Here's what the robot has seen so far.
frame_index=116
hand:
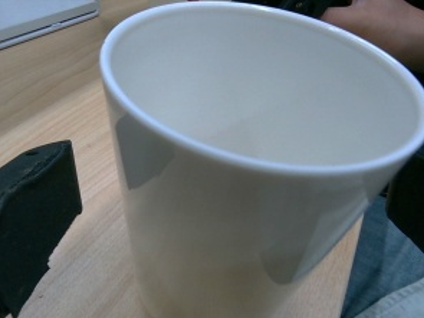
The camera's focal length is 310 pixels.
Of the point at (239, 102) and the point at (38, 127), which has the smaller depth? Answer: The point at (239, 102)
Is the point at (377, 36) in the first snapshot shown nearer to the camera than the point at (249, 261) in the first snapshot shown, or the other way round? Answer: The point at (249, 261) in the first snapshot shown
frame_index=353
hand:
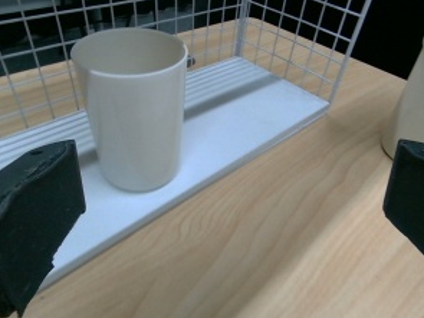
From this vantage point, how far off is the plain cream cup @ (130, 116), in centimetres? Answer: 19.1 cm
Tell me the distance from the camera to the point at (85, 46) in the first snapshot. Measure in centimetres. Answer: 28.0 cm
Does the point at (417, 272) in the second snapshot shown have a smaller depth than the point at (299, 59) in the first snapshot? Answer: No
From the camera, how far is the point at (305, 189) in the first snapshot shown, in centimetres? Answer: 5.1 cm
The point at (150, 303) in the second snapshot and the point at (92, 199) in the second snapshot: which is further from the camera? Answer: The point at (92, 199) in the second snapshot
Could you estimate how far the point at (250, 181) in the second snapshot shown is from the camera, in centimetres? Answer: 28.6 cm
